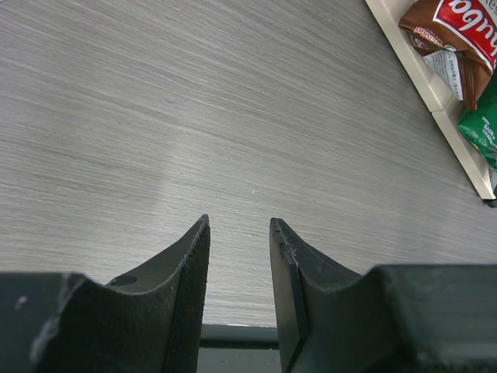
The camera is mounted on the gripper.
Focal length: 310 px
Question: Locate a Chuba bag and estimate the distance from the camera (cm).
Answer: (x=459, y=39), 38.5cm

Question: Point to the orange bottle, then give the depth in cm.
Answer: This image doesn't seem to have an orange bottle in it.

